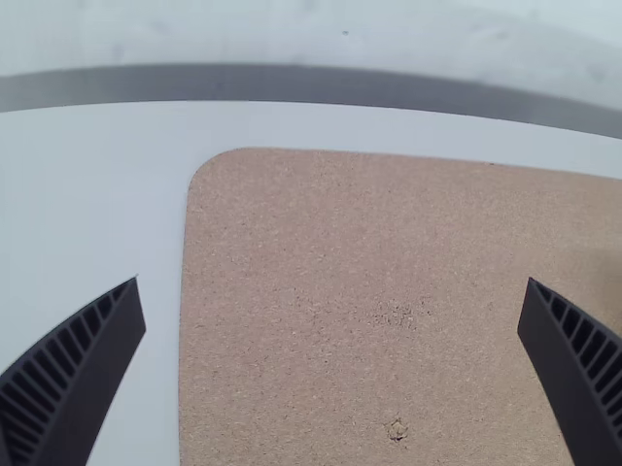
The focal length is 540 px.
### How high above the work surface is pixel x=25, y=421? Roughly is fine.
Its height is 203mm.

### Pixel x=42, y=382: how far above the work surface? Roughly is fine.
Its height is 198mm.

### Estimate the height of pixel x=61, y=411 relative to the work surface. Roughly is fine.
It's 198mm up.

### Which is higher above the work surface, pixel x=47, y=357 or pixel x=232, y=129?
It's pixel x=47, y=357.

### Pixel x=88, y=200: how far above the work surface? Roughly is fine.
Its height is 0mm.

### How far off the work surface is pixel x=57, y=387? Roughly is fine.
Its height is 197mm.

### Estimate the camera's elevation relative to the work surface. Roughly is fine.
It's 290mm up.

